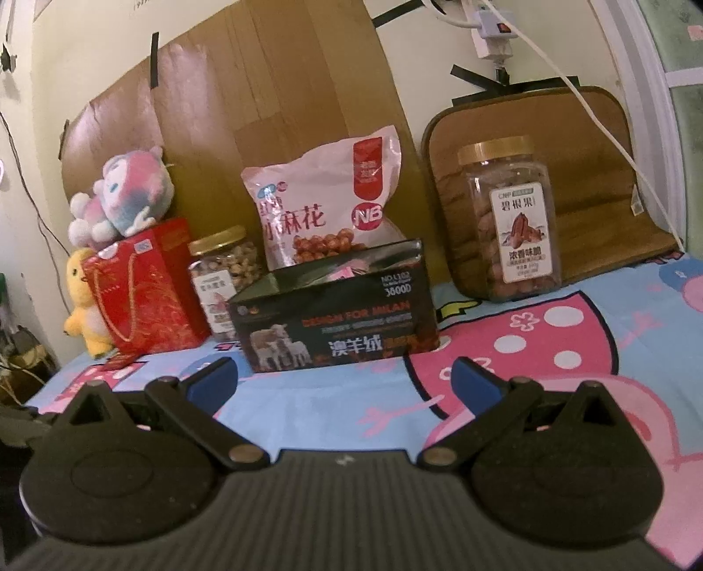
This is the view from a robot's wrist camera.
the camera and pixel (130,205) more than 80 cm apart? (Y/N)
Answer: N
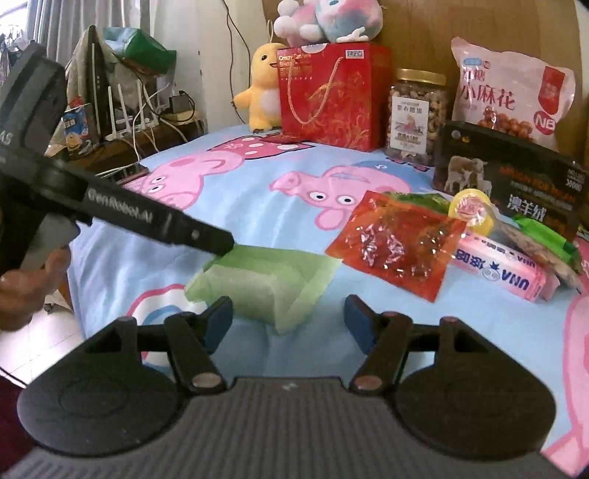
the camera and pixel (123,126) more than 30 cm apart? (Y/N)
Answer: Y
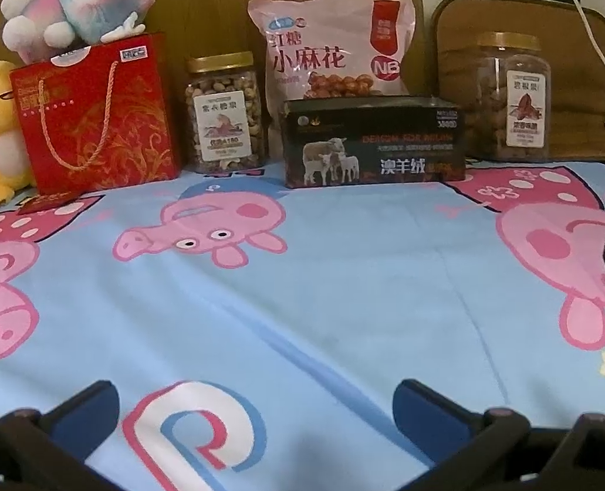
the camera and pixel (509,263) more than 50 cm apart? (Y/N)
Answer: N
